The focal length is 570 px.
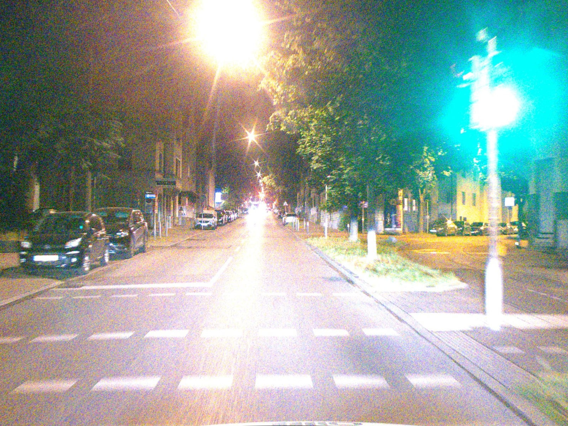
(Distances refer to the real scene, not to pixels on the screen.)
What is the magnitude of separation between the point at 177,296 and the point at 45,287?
142 inches

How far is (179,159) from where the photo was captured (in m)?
51.9

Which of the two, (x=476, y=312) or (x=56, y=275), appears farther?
(x=56, y=275)

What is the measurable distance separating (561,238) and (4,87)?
1985cm

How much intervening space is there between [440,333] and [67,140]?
19425 mm

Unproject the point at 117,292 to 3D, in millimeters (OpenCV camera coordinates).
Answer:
(-3257, 1481, 11249)

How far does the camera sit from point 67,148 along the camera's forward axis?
22679 mm

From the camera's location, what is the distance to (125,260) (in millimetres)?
18758

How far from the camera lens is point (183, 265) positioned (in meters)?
17.0

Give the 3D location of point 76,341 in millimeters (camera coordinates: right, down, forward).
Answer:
(-2521, 1492, 6991)

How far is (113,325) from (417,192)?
43.6 meters

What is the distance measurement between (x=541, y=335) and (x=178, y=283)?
7.75 metres

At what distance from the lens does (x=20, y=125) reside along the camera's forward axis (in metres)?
22.0

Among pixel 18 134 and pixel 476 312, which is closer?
pixel 476 312

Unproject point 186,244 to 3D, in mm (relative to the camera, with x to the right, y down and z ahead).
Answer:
(-4744, 1474, 28014)

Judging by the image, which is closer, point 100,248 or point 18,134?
point 100,248

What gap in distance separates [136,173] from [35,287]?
3410cm

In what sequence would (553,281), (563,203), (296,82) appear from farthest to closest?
(563,203) → (296,82) → (553,281)

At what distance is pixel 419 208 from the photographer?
48.2 meters

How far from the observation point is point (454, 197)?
6641 cm

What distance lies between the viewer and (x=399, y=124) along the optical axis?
44.9ft

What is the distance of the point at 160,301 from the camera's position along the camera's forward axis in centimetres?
994

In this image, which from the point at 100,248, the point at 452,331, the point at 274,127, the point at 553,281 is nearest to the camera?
the point at 452,331
